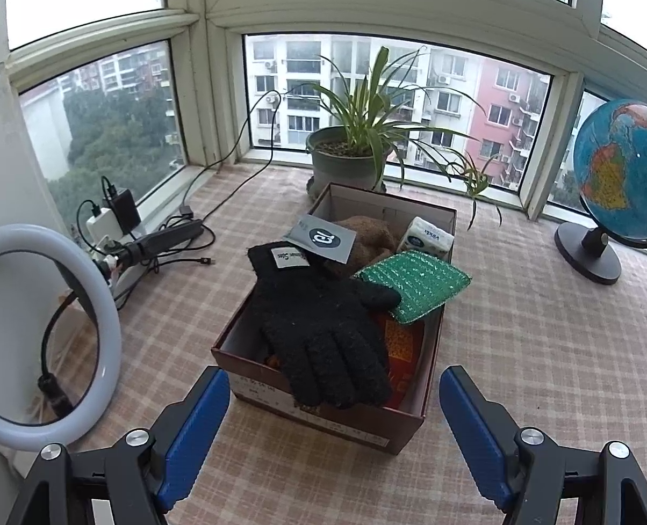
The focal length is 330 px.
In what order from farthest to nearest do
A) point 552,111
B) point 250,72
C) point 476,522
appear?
point 250,72 > point 552,111 > point 476,522

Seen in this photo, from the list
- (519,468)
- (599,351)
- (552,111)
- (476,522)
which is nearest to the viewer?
(519,468)

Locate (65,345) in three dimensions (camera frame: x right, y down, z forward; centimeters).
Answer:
(-37.1, 11.1, 35.7)

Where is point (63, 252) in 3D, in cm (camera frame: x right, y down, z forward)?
(-30.0, -1.7, 29.6)

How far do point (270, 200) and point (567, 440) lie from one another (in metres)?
0.63

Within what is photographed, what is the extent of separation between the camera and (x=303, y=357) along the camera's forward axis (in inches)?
9.74

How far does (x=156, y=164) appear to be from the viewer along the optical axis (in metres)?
0.61

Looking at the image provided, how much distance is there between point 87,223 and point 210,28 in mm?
448

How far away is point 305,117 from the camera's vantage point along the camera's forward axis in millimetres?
688

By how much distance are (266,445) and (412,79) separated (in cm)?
64.8

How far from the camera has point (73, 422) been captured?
262 mm

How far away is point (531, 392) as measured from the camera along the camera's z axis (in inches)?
13.00

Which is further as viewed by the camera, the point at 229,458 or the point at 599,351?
the point at 599,351

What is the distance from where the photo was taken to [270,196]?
25.30 inches

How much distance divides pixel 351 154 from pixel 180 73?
1.314ft

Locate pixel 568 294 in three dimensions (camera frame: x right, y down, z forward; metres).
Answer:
(0.416, 0.049, 0.450)

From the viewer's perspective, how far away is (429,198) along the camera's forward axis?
0.64 m

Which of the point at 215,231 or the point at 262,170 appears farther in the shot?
the point at 262,170

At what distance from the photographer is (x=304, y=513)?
0.24 meters

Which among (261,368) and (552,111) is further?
(552,111)

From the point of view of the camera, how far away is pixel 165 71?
53.9 cm

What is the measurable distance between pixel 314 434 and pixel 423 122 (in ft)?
1.97
